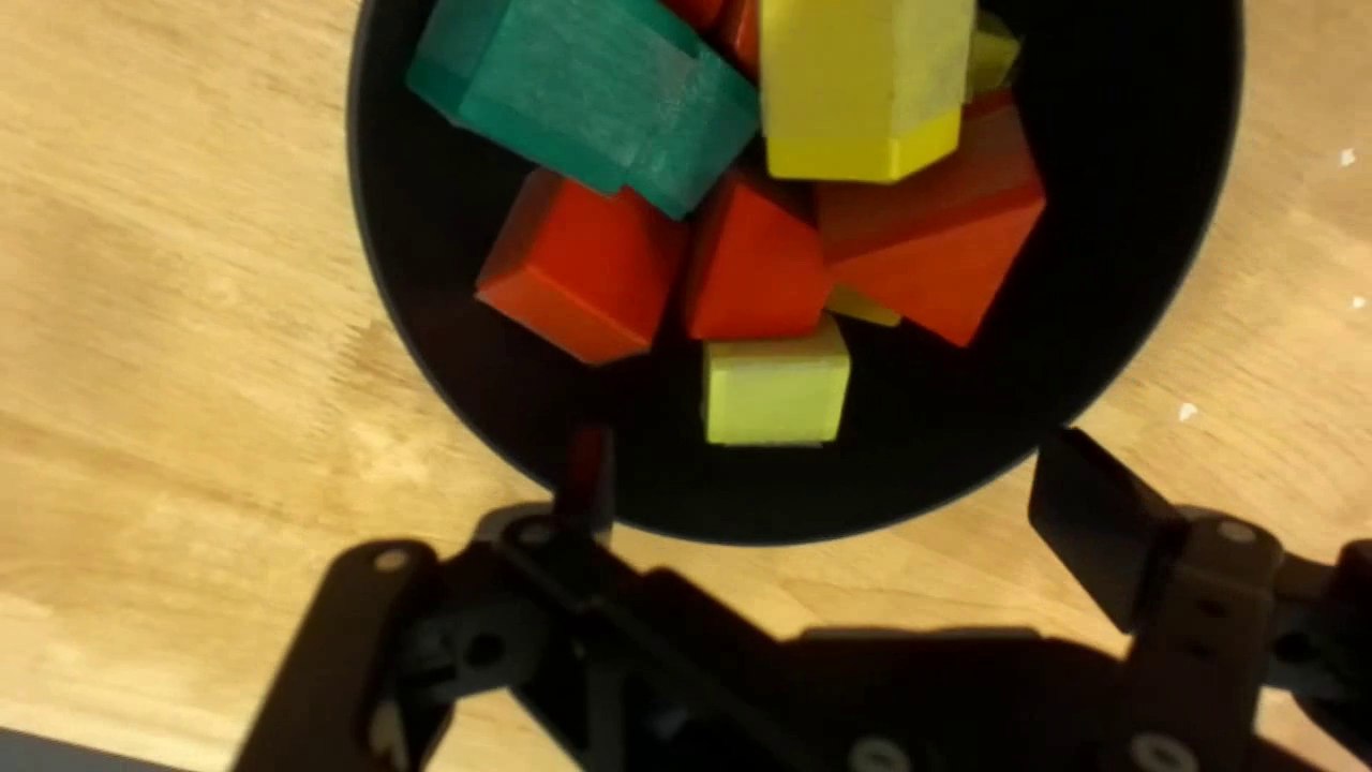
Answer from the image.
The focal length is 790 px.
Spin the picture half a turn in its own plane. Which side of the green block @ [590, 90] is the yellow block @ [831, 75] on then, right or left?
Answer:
left
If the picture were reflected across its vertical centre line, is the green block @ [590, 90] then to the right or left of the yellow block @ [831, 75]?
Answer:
right
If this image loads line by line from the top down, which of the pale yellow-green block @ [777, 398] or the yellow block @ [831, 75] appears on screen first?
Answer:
the yellow block
